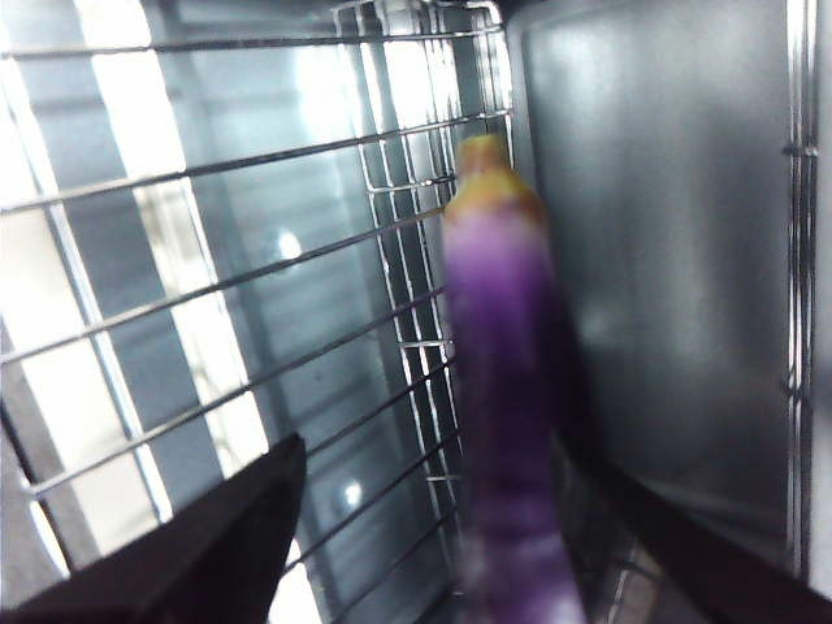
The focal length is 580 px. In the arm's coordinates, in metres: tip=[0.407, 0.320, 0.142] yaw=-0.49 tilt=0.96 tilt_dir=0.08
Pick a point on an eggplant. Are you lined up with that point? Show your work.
Eggplant: at (507, 391)
Going straight down, the gripper lands at: (187, 418)
Gap right in the image ≈ 0.063 m
Gap up in the image ≈ 0.009 m
Image right, in the arm's axes = (cos(yaw), sin(yaw)) = (cos(-0.49), sin(-0.49)) = (0.882, -0.471)
Image up, in the arm's axes = (-sin(yaw), cos(yaw)) = (0.471, 0.882)
Move = gap right · image right + gap up · image up = 0.063 · (0.882, -0.471) + 0.009 · (0.471, 0.882) = (0.060, -0.022) m
Goal = tip + move = (0.407, 0.320) + (0.060, -0.022) = (0.467, 0.298) m
Distance to move = √(0.060² + (-0.022)²) = 0.064 m
Lined up (within 0.02 m)? 0.064 ≥ 0.02, so no
